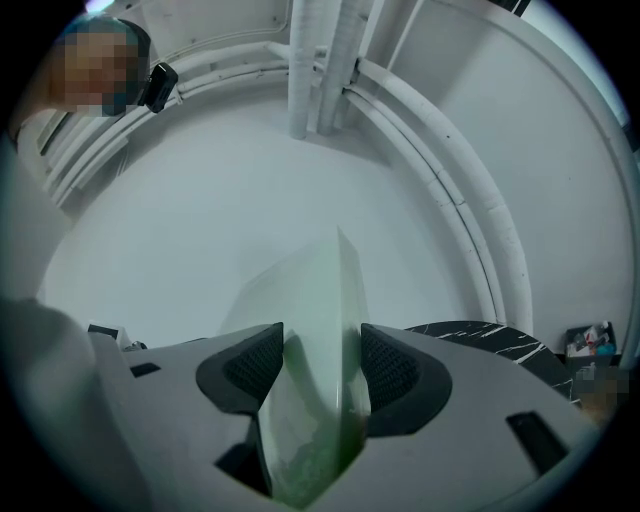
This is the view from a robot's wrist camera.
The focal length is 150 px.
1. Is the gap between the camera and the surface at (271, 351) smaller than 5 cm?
no
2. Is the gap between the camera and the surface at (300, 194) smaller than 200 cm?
yes
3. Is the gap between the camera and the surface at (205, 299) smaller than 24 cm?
no
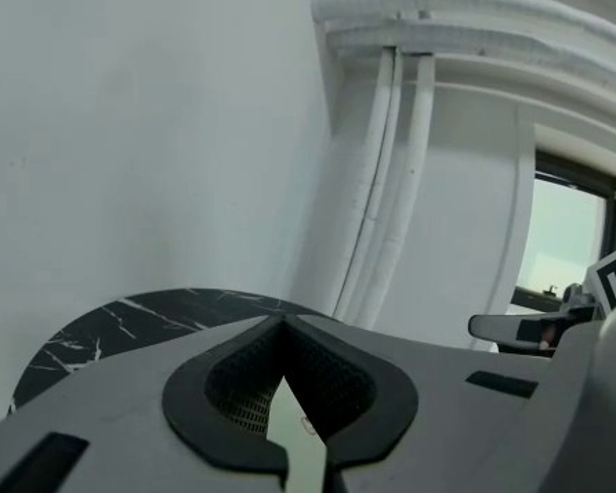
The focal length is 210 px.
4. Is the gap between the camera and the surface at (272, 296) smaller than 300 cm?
yes
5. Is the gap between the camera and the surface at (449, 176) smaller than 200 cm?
yes
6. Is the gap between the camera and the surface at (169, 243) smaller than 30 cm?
no
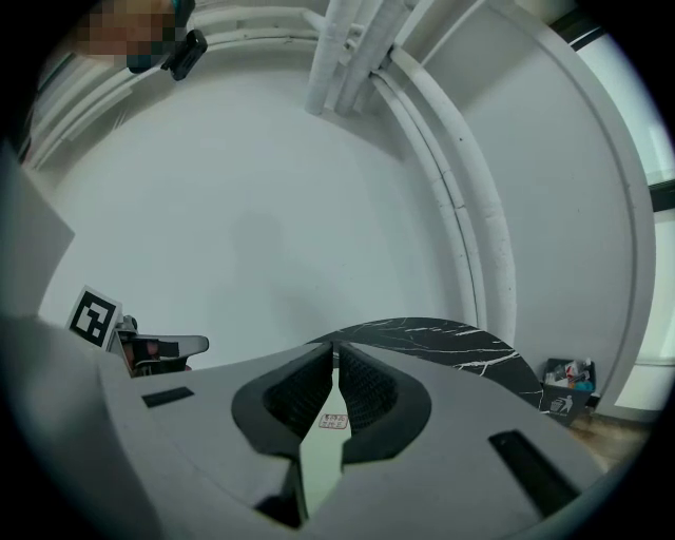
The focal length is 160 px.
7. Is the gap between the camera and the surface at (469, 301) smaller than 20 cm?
no
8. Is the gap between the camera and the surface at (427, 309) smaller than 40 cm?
no
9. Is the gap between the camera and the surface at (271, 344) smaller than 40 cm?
no
